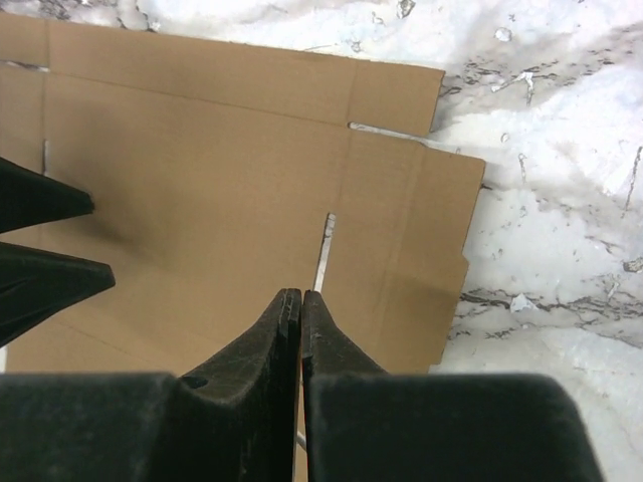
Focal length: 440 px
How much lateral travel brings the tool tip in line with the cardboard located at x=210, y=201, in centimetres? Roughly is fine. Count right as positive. -5
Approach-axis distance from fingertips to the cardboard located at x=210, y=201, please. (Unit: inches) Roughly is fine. 3
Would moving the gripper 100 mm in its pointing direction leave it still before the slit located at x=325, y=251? no
